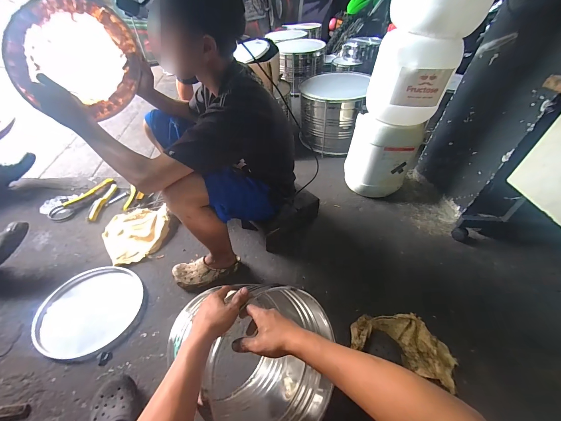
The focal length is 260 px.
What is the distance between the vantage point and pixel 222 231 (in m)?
0.80

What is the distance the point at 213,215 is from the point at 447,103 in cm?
123.7

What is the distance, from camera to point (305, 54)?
2.31 metres

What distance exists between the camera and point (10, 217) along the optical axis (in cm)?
115.0

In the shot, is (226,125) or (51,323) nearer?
(226,125)

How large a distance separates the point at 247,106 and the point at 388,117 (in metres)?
0.70

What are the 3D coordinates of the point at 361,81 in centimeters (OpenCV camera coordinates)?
(51.6, -82.5, 163.2)

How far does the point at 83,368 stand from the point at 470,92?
1715mm

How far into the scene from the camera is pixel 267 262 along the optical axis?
103.8 centimetres

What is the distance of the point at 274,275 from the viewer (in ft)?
3.23

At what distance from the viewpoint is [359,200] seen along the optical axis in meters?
1.34

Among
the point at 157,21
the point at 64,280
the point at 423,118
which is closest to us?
the point at 157,21

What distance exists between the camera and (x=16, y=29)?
0.53 metres

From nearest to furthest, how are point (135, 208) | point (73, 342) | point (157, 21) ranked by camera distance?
point (157, 21), point (73, 342), point (135, 208)

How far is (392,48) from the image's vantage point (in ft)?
3.33

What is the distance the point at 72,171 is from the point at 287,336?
215.8cm

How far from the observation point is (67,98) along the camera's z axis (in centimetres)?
60.8

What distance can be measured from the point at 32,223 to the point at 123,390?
898 mm

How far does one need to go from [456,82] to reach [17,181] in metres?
2.12

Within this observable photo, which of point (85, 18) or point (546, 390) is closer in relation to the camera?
point (85, 18)

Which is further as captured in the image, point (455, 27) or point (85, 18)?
point (455, 27)

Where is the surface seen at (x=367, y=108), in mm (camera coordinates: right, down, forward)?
(406, -475, 1189)

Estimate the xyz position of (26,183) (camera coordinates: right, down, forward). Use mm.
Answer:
(-1228, -128, 1235)
